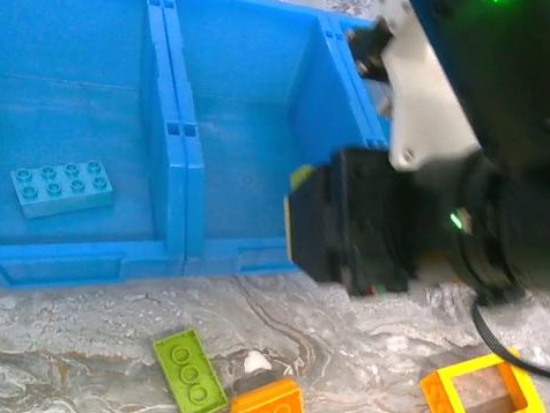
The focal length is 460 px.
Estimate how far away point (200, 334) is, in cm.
35.4
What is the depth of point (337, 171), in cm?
18.9
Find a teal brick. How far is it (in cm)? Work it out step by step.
Position in the image: (62, 187)
Edges: (58, 164), (66, 212)
Span in pixels = √((66 - 58)² + (212 - 164)²) = 49 px
Physical span ≈ 3.8 cm
Depth = focal length · physical span / span in pixels = 460 · 3.8 / 49 = 35.7 cm
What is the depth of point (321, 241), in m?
0.204
